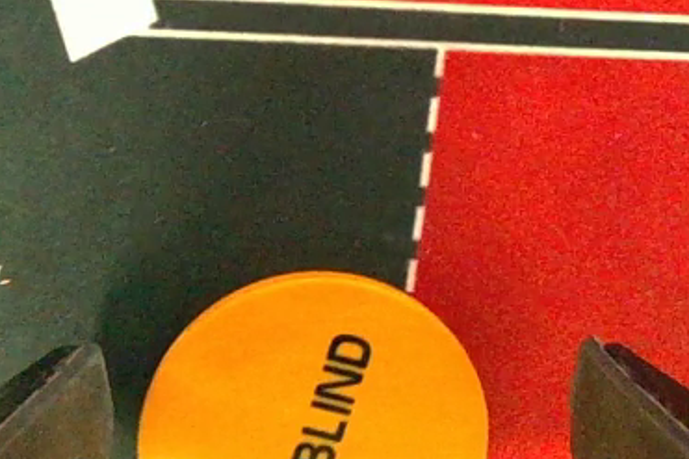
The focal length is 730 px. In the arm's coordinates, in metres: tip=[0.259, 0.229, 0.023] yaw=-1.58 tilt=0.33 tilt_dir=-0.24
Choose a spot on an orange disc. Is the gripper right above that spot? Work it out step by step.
Orange disc: pixel (314, 428)
Spot straight below the gripper: (337, 371)
Gap right in the picture ≈ -0.003 m
Gap up in the picture ≈ -0.008 m
Picture right, in the arm's axes = (cos(yaw), sin(yaw)) = (cos(-1.58), sin(-1.58)) = (-0.009, -1.000)
Picture up, in the arm's axes = (-sin(yaw), cos(yaw)) = (1.000, -0.009)
Move = gap right × picture right + gap up × picture up = -0.003 × (-0.009, -1.000) + (-0.008) × (1.000, -0.009) = (-0.008, 0.003) m
Target = tip + move = (0.259, 0.229) + (-0.008, 0.003) = (0.251, 0.232) m
Distance to move = √((-0.008)² + 0.003²) = 0.009 m
Lined up (within 0.02 m)? 0.009 < 0.02, so yes
